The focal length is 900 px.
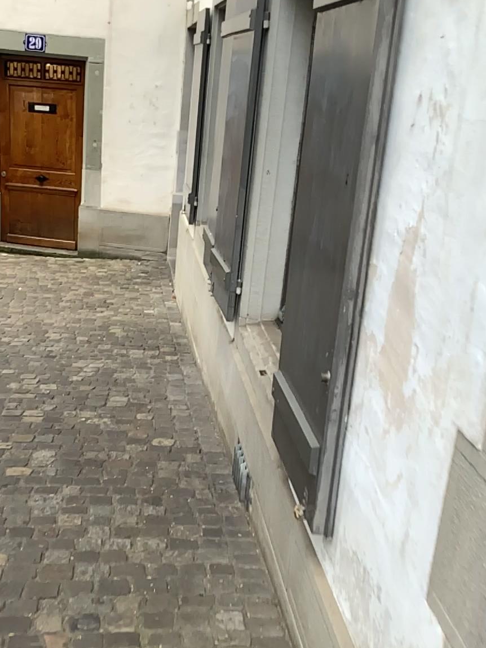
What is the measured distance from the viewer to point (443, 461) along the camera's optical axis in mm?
1493

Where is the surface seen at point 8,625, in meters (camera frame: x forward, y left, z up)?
(2.44, 0.65, -0.84)

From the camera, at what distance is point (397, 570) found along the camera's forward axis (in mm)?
1714

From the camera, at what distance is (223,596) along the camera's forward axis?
2.66 meters

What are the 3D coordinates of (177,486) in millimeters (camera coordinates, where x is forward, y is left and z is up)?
(3507, 259, -640)

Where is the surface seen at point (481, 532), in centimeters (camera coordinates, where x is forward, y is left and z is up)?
(138, -36, -32)

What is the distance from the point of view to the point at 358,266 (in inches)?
80.5

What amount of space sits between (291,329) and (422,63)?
30.2 inches

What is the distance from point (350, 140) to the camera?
2.09 meters

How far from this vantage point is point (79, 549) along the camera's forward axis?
2.92 m

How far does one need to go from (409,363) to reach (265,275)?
6.65ft

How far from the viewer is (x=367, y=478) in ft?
6.33

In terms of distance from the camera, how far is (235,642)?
7.92 ft

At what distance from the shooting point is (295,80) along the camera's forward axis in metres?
3.37

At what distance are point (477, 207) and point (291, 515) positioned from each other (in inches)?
56.5

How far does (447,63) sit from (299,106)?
4.19 ft
